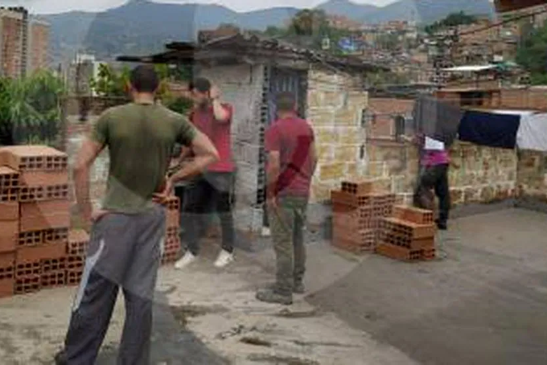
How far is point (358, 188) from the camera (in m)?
6.32
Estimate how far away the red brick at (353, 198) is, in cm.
634.4
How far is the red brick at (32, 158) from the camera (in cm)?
449.2
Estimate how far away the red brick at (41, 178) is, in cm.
449.2
